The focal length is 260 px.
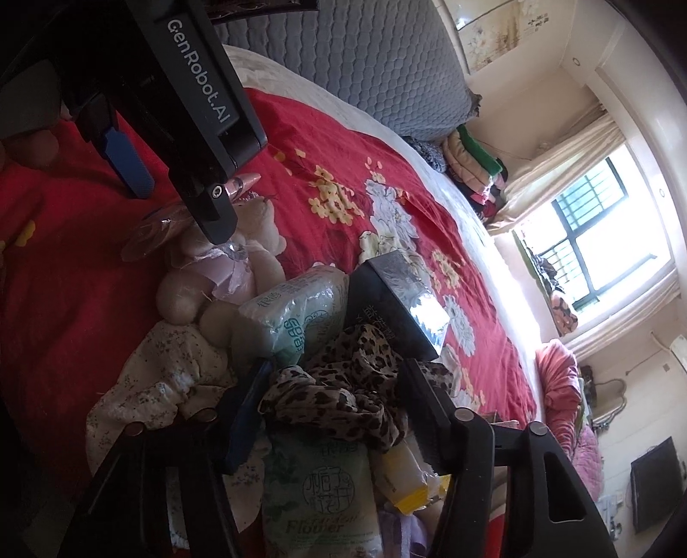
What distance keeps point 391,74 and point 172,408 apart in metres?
1.06

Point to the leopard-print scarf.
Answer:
[339, 386]

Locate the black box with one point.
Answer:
(395, 309)

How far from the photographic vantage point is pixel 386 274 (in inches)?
6.32

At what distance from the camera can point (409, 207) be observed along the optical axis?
48.6 centimetres

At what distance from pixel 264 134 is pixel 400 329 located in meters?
0.12

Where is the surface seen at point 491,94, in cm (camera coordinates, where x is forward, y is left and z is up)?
(155.0, -136.2, 177.7)

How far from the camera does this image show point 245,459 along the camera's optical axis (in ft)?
0.23

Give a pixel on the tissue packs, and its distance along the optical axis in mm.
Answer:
(296, 318), 112 mm

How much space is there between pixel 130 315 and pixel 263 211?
0.10 m

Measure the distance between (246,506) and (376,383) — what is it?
0.271ft

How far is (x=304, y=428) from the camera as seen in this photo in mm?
110

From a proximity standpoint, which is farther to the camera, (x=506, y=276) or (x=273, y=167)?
(x=506, y=276)

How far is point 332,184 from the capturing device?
0.28 metres

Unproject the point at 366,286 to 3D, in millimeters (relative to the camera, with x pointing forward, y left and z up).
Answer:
(157, -16, 4)

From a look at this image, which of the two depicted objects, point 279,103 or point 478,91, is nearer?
point 279,103

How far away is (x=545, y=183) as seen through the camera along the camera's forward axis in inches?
70.68

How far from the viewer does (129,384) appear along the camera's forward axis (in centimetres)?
8.3

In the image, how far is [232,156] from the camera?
0.198 feet

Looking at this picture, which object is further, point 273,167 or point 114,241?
point 273,167
